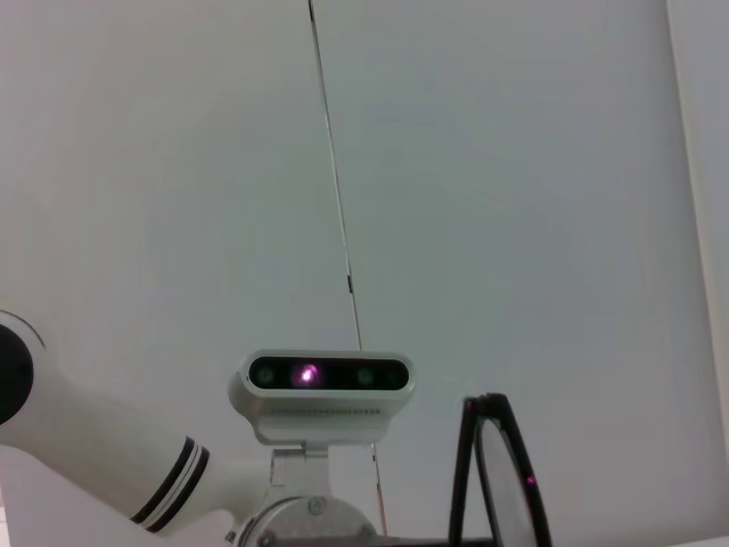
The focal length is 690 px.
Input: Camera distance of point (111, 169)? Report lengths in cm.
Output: ~76.3 centimetres.
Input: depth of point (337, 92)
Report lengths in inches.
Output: ~31.0 inches.
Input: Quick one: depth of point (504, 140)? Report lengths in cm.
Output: ~80.6 centimetres.
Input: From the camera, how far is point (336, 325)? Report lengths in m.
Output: ~0.792 metres.
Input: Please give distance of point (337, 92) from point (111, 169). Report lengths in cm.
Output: ~26.5 centimetres.
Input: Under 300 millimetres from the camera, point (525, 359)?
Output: No.
